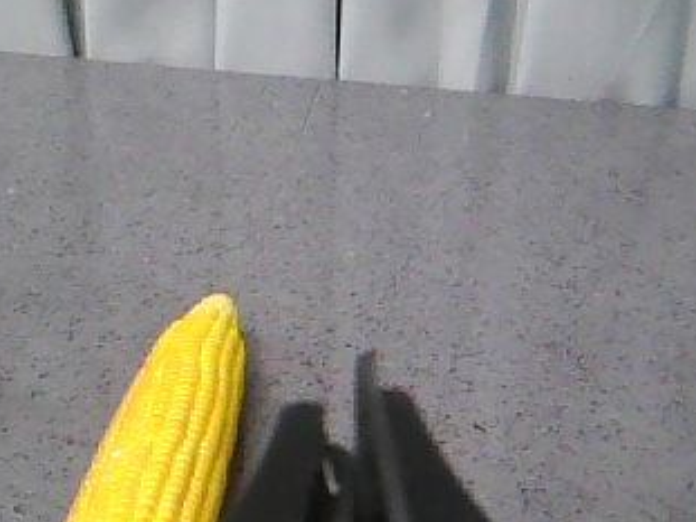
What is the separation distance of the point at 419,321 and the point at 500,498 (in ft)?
0.393

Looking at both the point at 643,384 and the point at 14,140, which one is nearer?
the point at 643,384

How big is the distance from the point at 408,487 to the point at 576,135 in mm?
668

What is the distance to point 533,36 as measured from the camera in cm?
76.5

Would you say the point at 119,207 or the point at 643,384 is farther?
the point at 119,207

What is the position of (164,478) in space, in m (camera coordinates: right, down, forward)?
(-0.065, 0.076, 0.397)

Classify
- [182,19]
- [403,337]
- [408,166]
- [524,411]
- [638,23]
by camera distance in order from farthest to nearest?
[182,19]
[638,23]
[408,166]
[403,337]
[524,411]

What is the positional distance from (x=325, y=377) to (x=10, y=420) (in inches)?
5.56

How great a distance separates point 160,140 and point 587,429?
0.346 meters

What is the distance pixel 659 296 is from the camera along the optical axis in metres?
0.582

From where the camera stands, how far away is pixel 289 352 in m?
0.532

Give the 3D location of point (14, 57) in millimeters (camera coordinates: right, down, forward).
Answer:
(-249, -152, 812)

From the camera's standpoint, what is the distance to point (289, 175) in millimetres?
675

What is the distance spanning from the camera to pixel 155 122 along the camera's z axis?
2.393 ft

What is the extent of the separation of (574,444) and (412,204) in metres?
0.208

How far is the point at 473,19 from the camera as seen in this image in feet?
2.510

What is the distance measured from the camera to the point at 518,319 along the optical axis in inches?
22.07

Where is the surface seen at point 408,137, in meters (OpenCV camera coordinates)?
(0.040, -0.081, 0.725)

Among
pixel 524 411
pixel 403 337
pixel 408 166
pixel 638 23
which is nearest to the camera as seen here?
pixel 524 411

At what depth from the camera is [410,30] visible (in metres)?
0.778

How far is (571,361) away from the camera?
53.5 centimetres

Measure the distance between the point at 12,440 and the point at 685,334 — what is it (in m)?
0.323

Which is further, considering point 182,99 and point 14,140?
point 182,99
